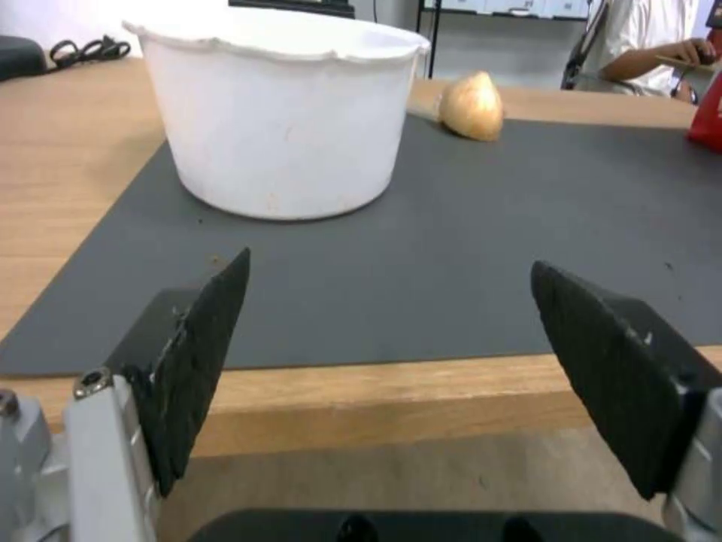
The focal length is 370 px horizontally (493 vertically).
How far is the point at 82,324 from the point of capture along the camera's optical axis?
18.9 cm

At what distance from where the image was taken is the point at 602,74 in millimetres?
1861

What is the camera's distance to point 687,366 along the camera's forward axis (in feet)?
0.26

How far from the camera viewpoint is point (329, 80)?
0.24m

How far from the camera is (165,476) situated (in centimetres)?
8.1

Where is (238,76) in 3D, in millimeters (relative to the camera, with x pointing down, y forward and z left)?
(-93, 229, 77)

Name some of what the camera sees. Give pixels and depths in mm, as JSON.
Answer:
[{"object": "bowl", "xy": [279, 113], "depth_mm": 242}]

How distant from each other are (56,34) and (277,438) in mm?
827

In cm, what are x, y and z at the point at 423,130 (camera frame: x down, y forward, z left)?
(-14.2, 48.7, -8.3)

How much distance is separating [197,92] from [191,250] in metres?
0.08

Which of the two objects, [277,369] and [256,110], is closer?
[277,369]

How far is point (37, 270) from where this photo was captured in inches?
8.65

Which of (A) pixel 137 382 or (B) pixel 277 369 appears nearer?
(A) pixel 137 382

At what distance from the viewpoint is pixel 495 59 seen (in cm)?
300.1

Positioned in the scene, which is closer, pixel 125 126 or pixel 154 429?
pixel 154 429

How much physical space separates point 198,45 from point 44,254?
14.1 centimetres

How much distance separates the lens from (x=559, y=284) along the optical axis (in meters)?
0.12

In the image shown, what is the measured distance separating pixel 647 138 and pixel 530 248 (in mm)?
444
